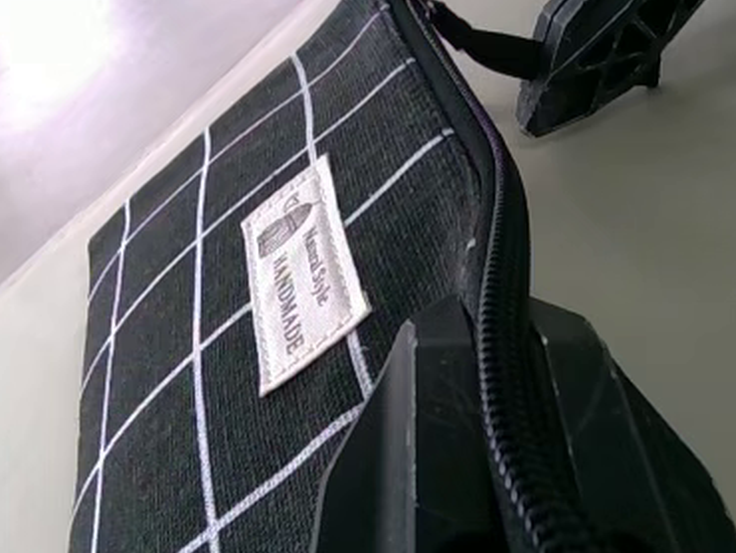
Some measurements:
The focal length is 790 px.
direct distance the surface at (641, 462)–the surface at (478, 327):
2.1 centimetres.
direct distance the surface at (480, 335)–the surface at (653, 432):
1.9 centimetres.
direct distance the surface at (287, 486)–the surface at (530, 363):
6.0 centimetres.
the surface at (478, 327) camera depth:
7.8 centimetres.
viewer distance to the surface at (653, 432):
6.6 centimetres.
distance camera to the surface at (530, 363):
7.4 centimetres.
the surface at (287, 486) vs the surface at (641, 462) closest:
The surface at (641, 462).
